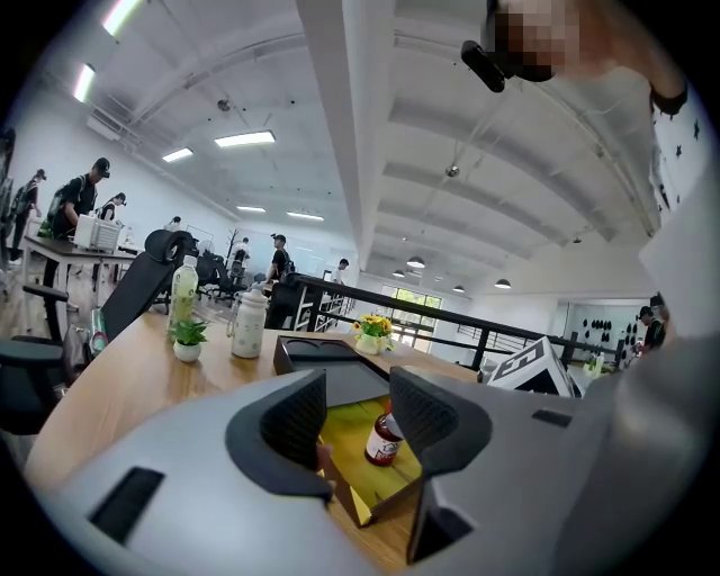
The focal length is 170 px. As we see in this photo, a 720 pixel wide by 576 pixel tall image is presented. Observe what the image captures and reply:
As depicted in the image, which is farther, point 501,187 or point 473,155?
point 501,187

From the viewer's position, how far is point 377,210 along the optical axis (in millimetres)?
4568

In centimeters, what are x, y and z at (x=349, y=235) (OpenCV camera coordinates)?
(-37.6, -171.4, 542.6)

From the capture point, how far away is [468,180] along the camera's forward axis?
274.2 centimetres

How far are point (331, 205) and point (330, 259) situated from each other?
5.752ft

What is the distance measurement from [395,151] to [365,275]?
3.940 metres

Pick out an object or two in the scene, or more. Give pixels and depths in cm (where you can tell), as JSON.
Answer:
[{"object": "plant", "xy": [188, 336]}, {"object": "flask", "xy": [248, 322], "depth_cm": 37.0}, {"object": "table", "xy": [114, 387]}, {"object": "bottle", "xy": [385, 440], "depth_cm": 18.1}]

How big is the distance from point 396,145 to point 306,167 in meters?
2.165

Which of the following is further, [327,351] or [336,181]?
[336,181]

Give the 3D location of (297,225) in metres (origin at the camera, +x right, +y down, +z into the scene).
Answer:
(-2.107, -2.079, 5.287)

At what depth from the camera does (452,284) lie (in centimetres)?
575.7

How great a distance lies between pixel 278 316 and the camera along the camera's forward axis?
1640 mm

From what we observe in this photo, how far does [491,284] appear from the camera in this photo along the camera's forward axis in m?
5.542

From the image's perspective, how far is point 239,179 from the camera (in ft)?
13.256

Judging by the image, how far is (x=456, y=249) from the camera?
5412 millimetres

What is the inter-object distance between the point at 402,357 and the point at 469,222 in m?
4.931

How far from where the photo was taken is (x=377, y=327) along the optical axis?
0.693m

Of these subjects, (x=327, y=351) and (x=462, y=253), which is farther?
(x=462, y=253)
